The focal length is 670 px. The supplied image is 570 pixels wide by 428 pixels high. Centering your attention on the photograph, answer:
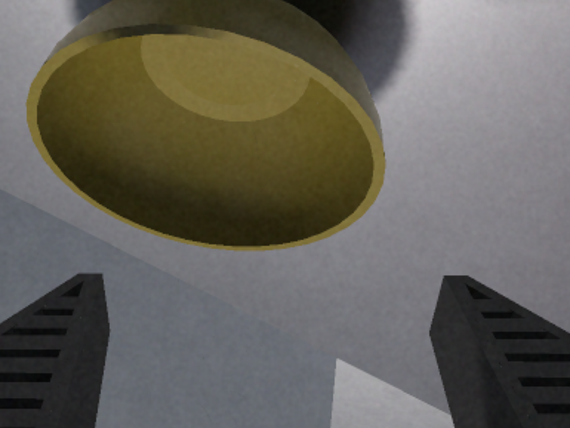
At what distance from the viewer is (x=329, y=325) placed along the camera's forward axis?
0.377 meters

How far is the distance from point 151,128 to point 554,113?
12.9 centimetres

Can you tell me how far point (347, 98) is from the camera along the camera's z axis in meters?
0.159

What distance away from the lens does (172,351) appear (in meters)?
0.604

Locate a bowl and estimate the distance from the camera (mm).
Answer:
(210, 119), 230 mm

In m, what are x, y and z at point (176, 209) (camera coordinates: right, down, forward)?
(-0.038, -0.002, 0.230)

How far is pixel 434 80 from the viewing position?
210 millimetres

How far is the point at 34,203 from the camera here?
0.305 meters

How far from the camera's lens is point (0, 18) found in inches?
8.12

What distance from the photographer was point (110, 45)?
0.638 feet

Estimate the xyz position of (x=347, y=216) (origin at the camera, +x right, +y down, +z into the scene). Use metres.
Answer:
(0.018, 0.001, 0.203)

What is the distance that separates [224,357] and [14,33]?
476 millimetres

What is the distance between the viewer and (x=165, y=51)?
205mm
